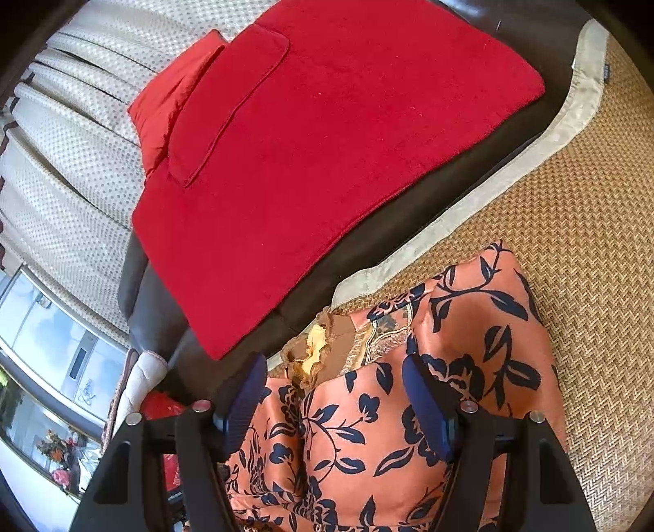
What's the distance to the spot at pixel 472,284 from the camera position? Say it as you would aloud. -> One hundred fifty-nine millimetres.
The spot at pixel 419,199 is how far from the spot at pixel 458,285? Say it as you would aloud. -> Two hundred four millimetres.
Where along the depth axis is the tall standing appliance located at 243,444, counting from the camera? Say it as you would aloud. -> Tall standing appliance not visible.
